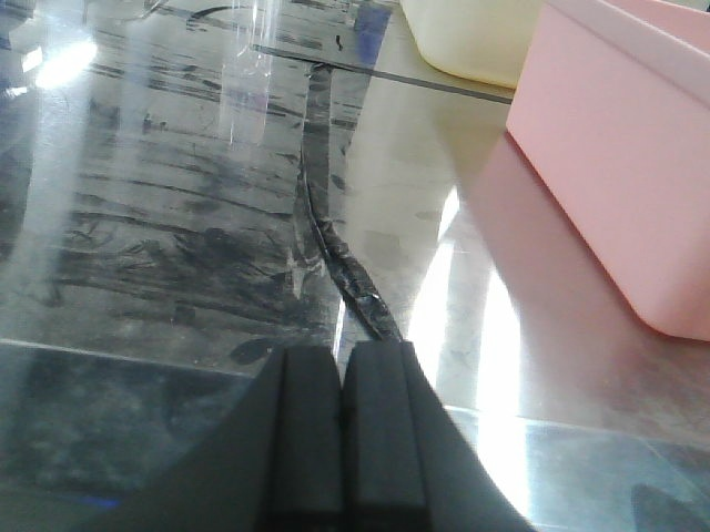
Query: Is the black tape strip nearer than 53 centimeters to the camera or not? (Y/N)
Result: Y
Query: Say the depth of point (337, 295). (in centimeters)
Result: 21.3 centimeters
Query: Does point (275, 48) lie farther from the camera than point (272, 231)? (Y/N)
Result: Y
